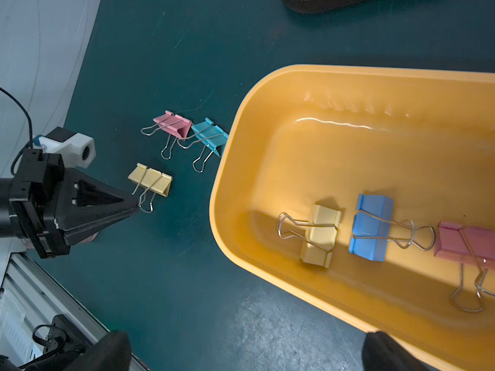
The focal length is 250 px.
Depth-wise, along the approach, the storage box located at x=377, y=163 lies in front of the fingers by 6.4 inches.
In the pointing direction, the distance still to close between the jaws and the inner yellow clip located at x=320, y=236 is 5.3 inches.
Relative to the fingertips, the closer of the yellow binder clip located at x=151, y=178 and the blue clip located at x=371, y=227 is the blue clip.
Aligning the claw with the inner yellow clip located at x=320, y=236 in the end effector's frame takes 3.0 inches to the right and 1.5 inches down.
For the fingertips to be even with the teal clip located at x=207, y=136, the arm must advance 10.5 inches.
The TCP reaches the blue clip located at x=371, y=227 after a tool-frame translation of 4.5 inches to the right, 0.9 inches down and 4.8 inches forward.
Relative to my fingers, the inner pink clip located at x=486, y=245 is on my right.
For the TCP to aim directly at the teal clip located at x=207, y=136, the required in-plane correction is 1.7 inches to the left and 0.9 inches up.
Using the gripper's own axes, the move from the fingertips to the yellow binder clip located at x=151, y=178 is 4.8 inches to the left, 1.1 inches down and 10.0 inches forward.
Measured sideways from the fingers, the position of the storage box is 5.0 inches to the right.
